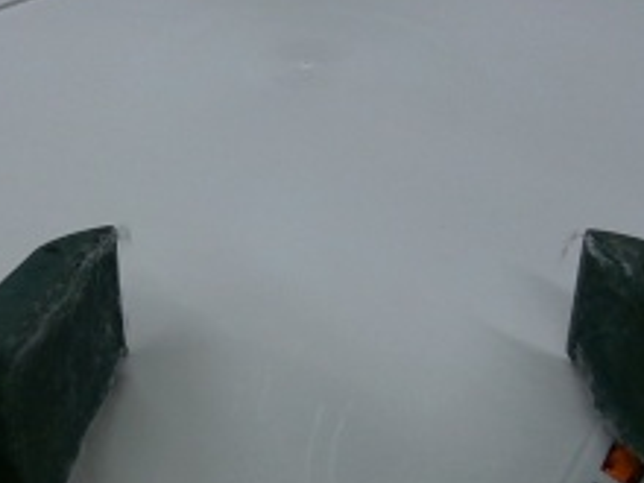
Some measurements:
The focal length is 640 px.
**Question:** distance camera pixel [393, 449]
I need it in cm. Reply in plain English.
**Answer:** Pixel [393, 449] is at a depth of 9.1 centimeters.

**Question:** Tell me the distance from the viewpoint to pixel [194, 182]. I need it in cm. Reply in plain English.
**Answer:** The camera is separated from pixel [194, 182] by 15.8 centimeters.

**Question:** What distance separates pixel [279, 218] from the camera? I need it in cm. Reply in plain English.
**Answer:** From the lens, pixel [279, 218] is about 14.4 centimeters away.

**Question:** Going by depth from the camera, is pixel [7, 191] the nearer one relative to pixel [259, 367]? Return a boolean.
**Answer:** False

